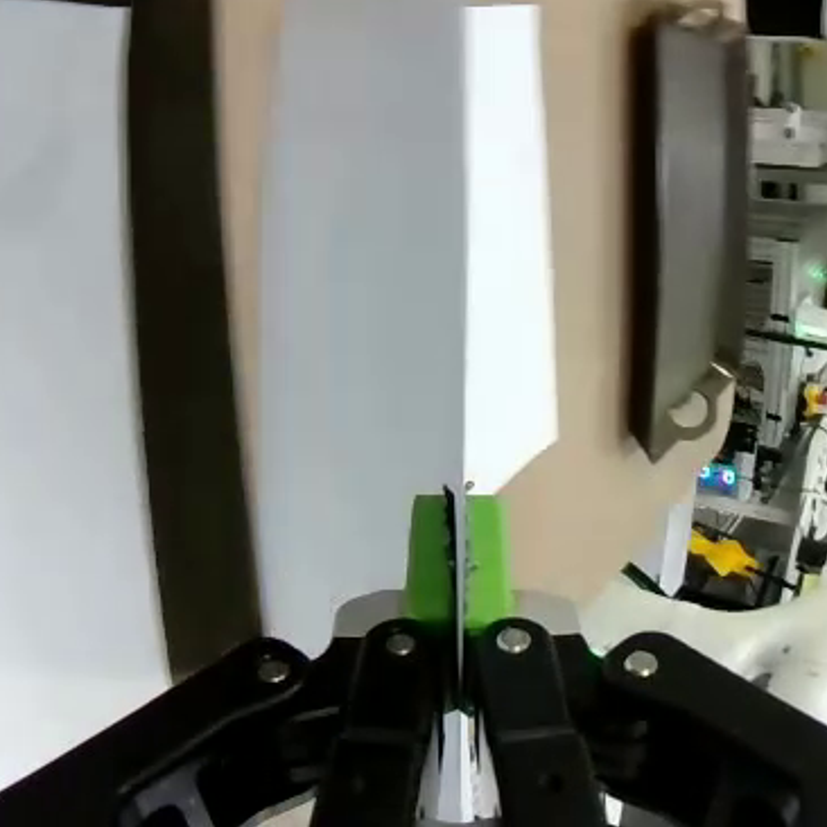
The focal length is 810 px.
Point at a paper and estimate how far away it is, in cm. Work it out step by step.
Location: (511, 378)
Edge pixels: (510, 478), (513, 8)
Span in the image = sqrt((513 - 510)**2 + (478 - 8)**2) = 470 px
Real span ~ 30.1 cm
Distance = focal length * real span / span in the image = 810 * 30.1 / 470 = 51.9 cm
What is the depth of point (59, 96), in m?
0.239
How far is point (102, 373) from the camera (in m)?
0.267
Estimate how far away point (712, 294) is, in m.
0.863
